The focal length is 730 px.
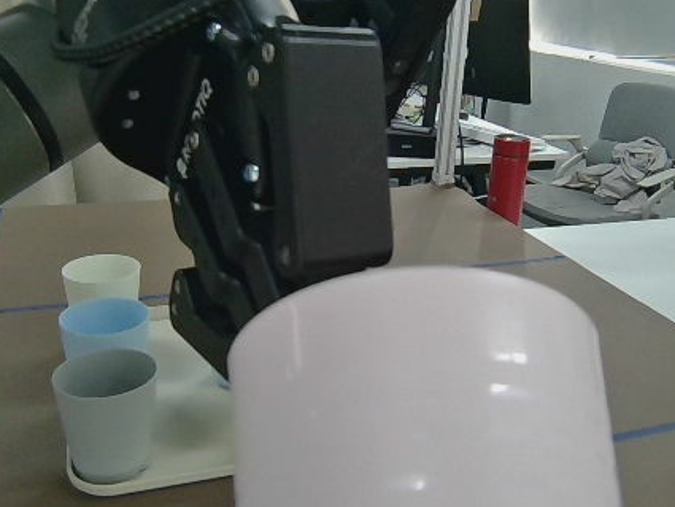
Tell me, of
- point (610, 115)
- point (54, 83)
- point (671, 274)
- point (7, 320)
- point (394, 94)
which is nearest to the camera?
point (394, 94)

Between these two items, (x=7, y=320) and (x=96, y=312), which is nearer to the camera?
(x=96, y=312)

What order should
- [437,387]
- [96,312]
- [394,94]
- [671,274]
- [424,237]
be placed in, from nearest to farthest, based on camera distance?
[437,387] < [394,94] < [96,312] < [424,237] < [671,274]

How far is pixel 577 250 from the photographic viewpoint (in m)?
1.402

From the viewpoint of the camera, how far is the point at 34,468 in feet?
1.965

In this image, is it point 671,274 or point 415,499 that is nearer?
point 415,499

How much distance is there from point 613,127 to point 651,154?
0.311 metres

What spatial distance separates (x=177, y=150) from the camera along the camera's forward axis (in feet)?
0.894

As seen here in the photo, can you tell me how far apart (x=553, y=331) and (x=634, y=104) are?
310.7 cm

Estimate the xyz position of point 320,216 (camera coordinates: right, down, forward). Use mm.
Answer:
(-5, -10, 208)

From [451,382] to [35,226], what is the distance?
1.098 m

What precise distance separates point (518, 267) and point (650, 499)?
490 millimetres

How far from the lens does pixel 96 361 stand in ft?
1.965

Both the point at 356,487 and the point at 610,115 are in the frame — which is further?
the point at 610,115

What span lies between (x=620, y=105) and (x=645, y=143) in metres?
0.247

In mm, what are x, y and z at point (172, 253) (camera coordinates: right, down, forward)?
(-232, 0, 1044)

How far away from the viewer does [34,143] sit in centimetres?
33.7

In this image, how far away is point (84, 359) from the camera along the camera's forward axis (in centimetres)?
59.4

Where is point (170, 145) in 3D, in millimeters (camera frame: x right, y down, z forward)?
(-62, -40, 276)

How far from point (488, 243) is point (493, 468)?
1.017 meters

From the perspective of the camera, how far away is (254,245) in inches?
8.88

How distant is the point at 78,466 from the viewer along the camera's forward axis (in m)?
0.575

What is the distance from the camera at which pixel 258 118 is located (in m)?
0.221
